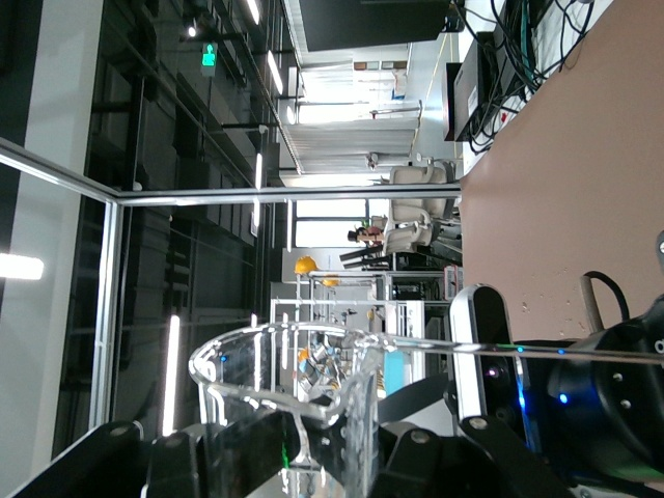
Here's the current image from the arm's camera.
Seen from the camera, point [317, 436] lies at a depth of 10.4 cm.
Point [481, 321] is at a depth of 23.4 cm.
Point [640, 467] and point [568, 176] sit about 52.9 cm from each other.
